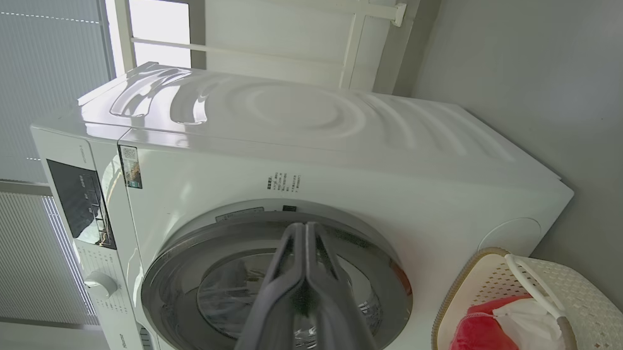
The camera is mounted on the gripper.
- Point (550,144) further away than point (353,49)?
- no
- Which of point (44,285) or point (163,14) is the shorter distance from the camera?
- point (163,14)
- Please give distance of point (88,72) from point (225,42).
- 27.3 inches
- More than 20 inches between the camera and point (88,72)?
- yes
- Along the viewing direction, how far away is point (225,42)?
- 43.5 inches
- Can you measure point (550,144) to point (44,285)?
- 104.8 inches
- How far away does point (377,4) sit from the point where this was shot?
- 42.9 inches
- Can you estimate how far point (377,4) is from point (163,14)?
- 29.5 inches
